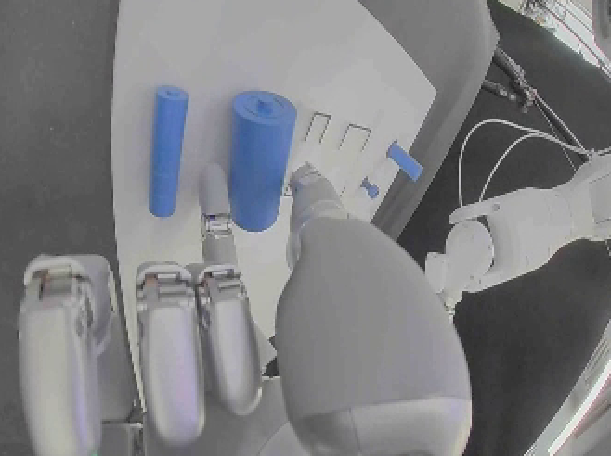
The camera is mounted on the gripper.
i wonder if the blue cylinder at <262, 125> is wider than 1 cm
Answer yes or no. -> yes
